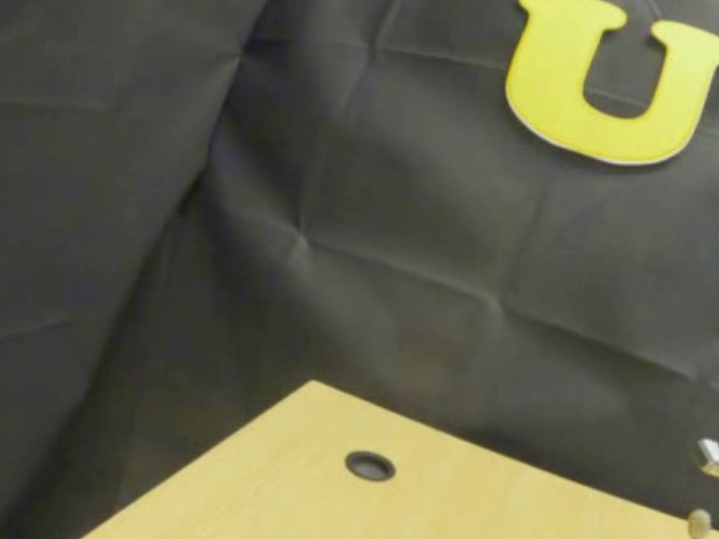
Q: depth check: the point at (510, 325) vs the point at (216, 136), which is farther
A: The point at (216, 136) is further away.
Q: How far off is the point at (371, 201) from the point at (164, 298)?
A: Just about 51.1 centimetres.
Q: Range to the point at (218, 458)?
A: I'd say 53.9 centimetres.
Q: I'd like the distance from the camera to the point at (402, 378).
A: It's about 88.7 centimetres away.
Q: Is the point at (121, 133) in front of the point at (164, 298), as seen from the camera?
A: Yes.
